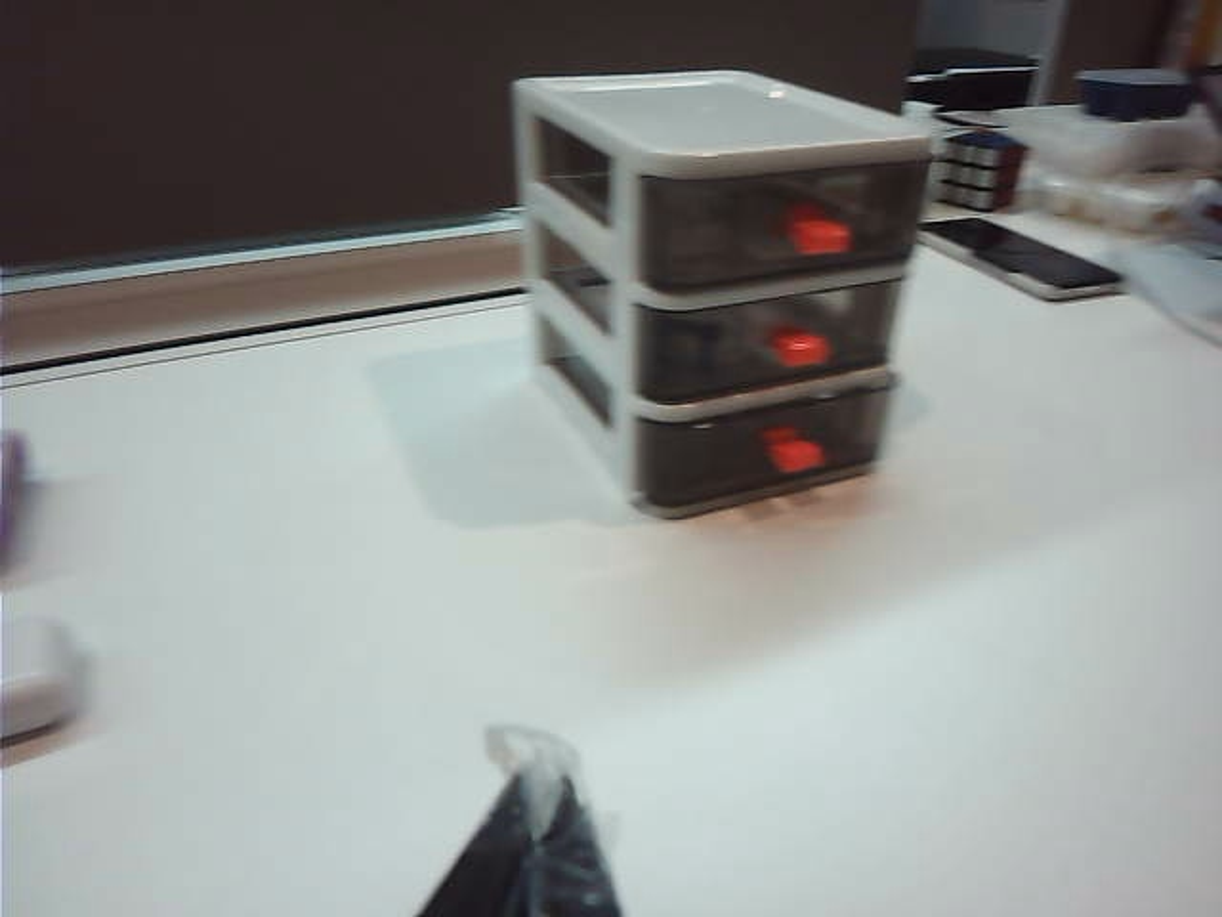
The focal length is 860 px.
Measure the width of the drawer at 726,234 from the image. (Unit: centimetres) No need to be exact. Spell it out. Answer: Four centimetres.
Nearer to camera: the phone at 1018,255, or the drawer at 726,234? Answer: The drawer.
